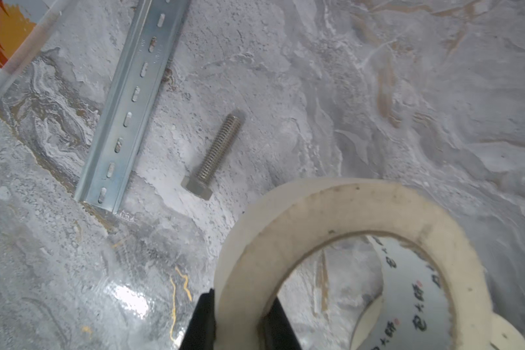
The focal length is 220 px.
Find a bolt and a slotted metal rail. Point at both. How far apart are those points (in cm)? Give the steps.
Bolt: pixel (196, 182), depth ≈ 16.2 cm
Slotted metal rail: pixel (159, 15), depth ≈ 17.6 cm
Gap across the image ≈ 13.0 cm
Depth gap = 17.6 - 16.2 = 1.4 cm
Distance = √(gap across the image² + depth gap²) = √(13.0² + 1.4²) = 13.1 cm
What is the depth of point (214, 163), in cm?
16.9
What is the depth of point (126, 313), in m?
0.176
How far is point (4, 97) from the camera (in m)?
0.174
